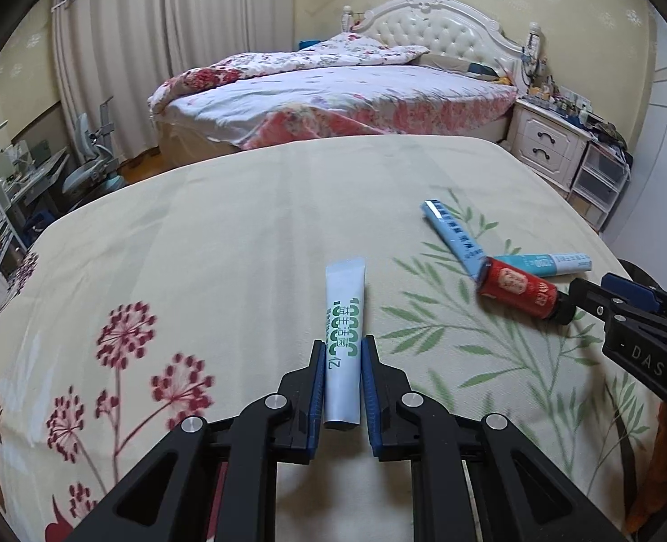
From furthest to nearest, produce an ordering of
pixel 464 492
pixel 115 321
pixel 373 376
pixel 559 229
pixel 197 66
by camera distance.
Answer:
pixel 197 66
pixel 559 229
pixel 115 321
pixel 373 376
pixel 464 492

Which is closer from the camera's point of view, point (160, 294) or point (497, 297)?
point (497, 297)

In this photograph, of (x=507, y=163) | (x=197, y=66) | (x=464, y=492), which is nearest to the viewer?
(x=464, y=492)

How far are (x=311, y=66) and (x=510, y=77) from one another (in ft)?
4.581

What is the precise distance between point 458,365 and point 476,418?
30 mm

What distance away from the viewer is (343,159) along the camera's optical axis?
27.8cm

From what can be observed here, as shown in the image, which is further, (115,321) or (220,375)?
(115,321)

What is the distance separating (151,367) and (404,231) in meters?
0.191

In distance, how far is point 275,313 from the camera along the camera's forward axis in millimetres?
152

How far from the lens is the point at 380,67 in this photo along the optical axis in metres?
1.148

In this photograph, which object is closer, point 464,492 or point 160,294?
point 464,492

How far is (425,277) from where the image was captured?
0.165 metres

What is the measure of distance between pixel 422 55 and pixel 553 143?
108.4 cm

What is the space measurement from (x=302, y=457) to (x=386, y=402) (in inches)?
1.21

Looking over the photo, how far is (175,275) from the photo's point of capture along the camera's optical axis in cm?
17.5

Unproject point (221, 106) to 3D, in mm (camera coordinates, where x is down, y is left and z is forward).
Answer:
(-474, 325, 644)

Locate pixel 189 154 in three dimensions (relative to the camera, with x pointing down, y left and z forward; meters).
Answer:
(-0.594, 0.732, 1.171)

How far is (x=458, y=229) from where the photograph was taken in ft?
0.599

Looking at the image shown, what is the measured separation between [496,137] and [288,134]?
144.6 centimetres

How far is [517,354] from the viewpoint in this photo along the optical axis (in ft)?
0.407

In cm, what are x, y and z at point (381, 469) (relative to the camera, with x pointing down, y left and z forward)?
(8.4, -2.0, 9.4)

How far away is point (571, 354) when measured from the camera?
4.61 inches

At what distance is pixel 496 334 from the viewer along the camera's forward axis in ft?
0.440
